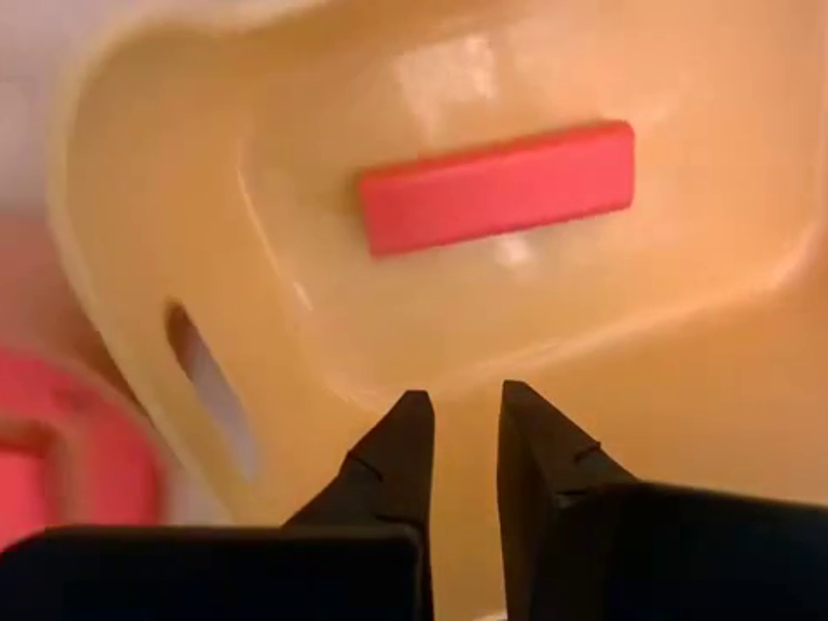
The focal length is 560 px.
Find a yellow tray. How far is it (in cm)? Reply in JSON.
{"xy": [169, 206], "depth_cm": 15.8}
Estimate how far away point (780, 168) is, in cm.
17.6
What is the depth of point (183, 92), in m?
0.146
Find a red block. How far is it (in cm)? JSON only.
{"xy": [495, 187], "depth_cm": 15.7}
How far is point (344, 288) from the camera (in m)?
0.182
